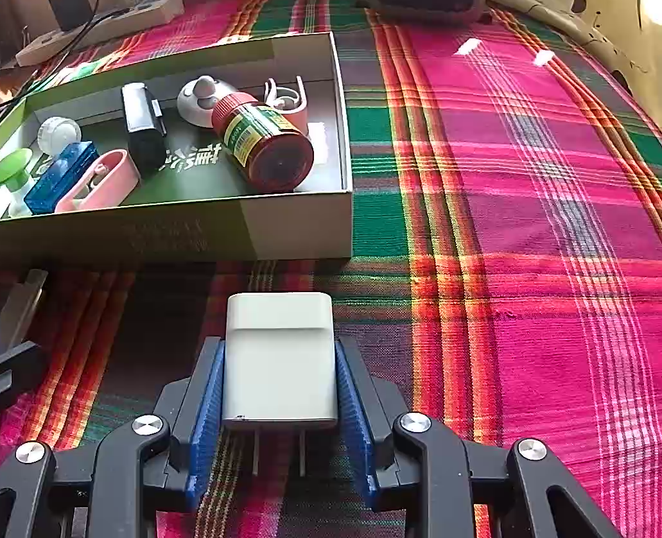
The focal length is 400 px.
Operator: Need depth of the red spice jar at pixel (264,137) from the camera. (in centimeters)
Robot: 15.2 cm
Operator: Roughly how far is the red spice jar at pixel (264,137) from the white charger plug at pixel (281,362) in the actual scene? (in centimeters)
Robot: 9.2 cm
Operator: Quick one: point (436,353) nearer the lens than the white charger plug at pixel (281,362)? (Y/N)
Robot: N
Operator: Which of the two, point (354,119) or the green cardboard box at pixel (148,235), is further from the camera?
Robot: Point (354,119)
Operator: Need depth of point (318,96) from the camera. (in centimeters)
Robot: 22.6 cm
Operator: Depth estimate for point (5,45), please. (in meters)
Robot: 0.436 m
